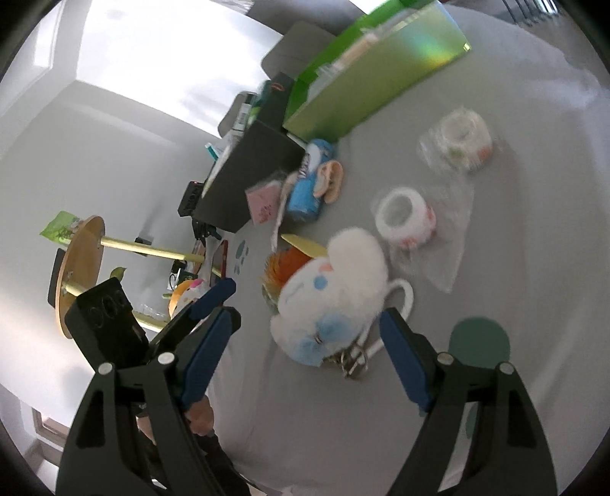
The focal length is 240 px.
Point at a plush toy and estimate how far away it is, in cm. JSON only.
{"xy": [332, 290], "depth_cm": 16.0}
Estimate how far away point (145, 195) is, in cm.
104.9
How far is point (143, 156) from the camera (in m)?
1.08
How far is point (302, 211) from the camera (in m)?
0.27
